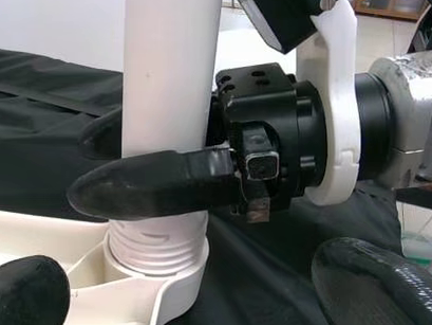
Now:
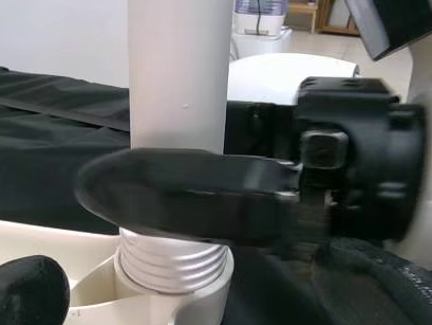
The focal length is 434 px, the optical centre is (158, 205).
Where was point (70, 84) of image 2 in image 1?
[46, 63]
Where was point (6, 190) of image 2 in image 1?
out of view
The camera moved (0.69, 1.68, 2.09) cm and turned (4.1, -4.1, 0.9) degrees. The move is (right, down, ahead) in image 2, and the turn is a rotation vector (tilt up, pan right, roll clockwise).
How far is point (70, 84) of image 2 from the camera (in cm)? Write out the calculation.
In image 1: (46, 63)
Lens distortion: small
Corrected for the turn = (46, 63) rotated by (-4.1, 4.1, -0.9) degrees = (79, 100)
Shift in y = 100 - 84 = 16 px
Pixels from centre = 100 - 205 = -105 px
Depth = (focal length * move down - pixels from centre * move ahead) / shift = (434 * 1.68 - (-105) * 2.09) / 16 = (729.12 - (-219.45)) / 16 = 948.57 / 16 = 59.3 cm
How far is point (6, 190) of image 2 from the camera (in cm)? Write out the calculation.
In image 1: out of view, so can't triangulate
Depth ~ 32.7 cm
